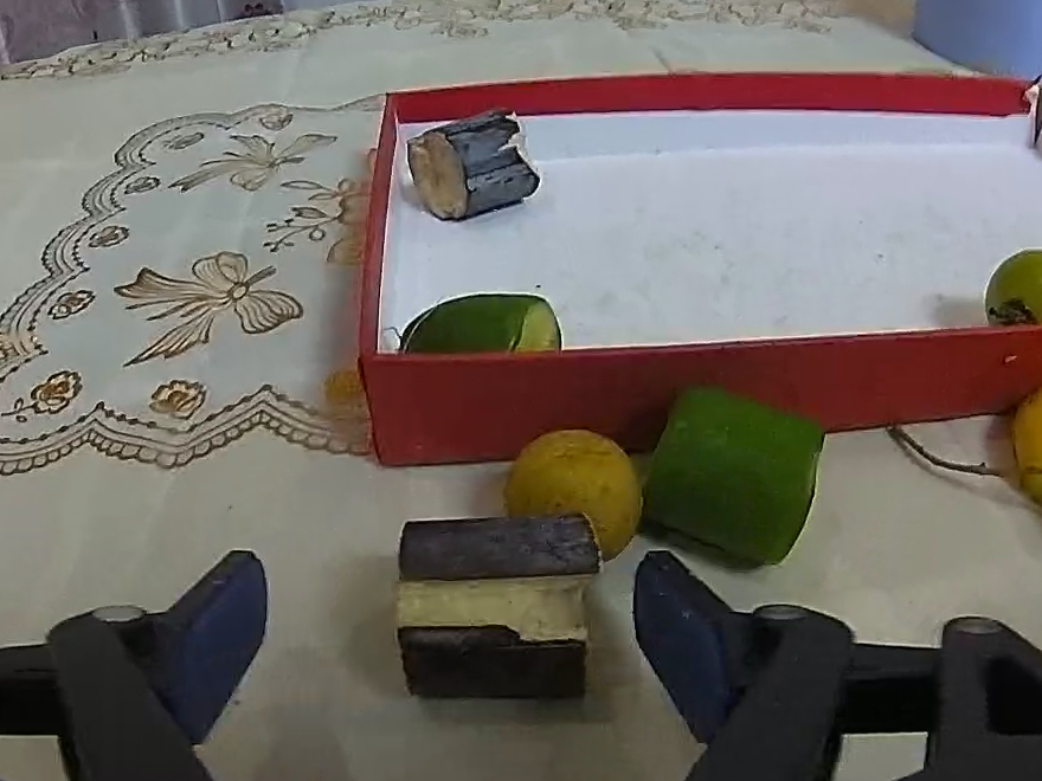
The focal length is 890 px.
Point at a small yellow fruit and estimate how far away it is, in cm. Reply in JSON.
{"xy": [572, 486], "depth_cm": 17.8}
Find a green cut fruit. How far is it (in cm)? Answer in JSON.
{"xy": [483, 326], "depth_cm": 21.4}
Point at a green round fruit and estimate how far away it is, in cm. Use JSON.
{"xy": [1037, 285], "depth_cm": 21.5}
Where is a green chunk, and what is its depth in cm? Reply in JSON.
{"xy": [732, 475], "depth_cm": 17.5}
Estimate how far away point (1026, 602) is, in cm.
16.3
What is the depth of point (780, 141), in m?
0.356
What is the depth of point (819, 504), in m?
0.196
